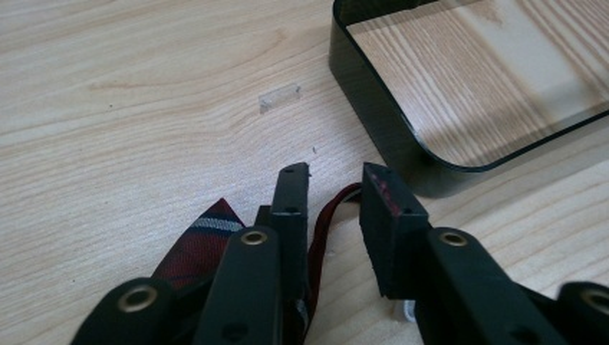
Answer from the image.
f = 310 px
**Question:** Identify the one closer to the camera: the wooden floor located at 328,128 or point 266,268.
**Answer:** Point 266,268

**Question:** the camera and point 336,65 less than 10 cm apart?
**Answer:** Nope

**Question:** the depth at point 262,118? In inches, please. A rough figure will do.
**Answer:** ~6 in

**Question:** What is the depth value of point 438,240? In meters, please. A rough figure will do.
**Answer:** ~0.07 m

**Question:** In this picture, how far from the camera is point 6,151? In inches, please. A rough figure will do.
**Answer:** ~5 in

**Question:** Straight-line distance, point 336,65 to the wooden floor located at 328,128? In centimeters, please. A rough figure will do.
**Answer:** ~3 cm

